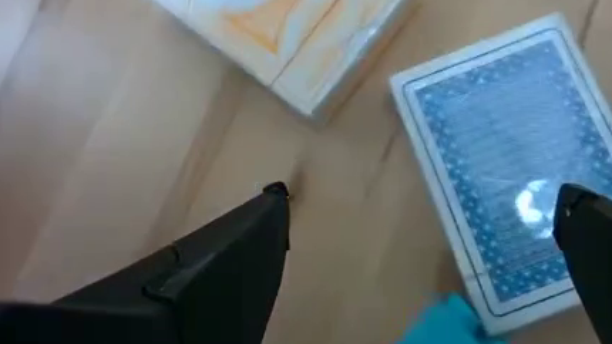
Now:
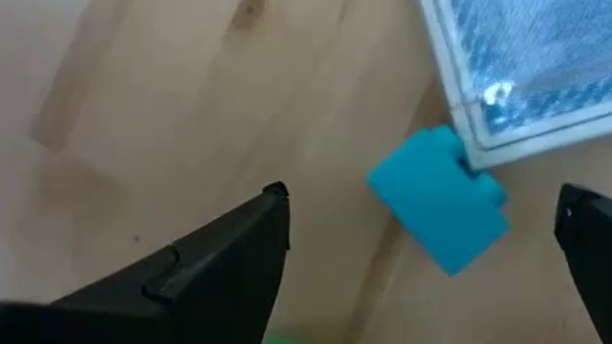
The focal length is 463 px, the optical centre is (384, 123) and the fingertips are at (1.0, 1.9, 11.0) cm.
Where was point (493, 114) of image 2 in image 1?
[500, 283]
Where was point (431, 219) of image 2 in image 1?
out of view
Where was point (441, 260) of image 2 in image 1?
out of view
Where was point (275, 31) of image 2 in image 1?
[314, 213]
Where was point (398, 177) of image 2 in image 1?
out of view
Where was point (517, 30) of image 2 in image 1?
[513, 208]
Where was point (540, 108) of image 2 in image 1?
[541, 276]
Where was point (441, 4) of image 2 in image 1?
[445, 186]
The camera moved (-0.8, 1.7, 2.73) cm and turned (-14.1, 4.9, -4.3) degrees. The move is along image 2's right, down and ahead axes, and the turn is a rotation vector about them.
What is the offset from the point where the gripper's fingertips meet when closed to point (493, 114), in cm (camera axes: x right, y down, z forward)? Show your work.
In image 1: (500, 283)
Lens distortion: small
Without the rotation = (500, 283) rotated by (14.1, -4.9, 4.3) degrees = (446, 168)
Disparity in y = 168 - 114 = 54 px
Pixels from centre = 168 - 123 = 45 px
Depth = (focal length * move down - pixels from centre * move ahead) / disparity = (463 * 1.7 - 45 * 2.73) / 54 = (787.1 - 122.85) / 54 = 664.25 / 54 = 12.3 cm
Right of the camera = (x - centre x) * depth / focal length = (493 - 384) * 12.3 / 463 = 2.9 cm
Down from the camera = (y - centre y) * depth / focal length = (114 - 123) * 12.3 / 463 = -0.2 cm
Offset = (right, down, depth) - fingertips = (2.9, -0.2, 12.3) - (1.0, 1.9, 11.0) = (1.9, -2.1, 1.3) cm
Between the fingers? no
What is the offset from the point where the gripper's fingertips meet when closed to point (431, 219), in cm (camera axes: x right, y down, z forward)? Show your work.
In image 1: out of view, so can't triangulate
Depth by eye: about 10.9 cm
Right of the camera = (x - centre x) * depth / focal length = (431 - 384) * 10.9 / 463 = 1.1 cm
Down from the camera = (y - centre y) * depth / focal length = (219 - 123) * 10.9 / 463 = 2.3 cm
Offset = (right, down, depth) - fingertips = (1.1, 2.3, 10.9) - (1.0, 1.9, 11.0) = (0.1, 0.4, -0.1) cm
Between the fingers? yes
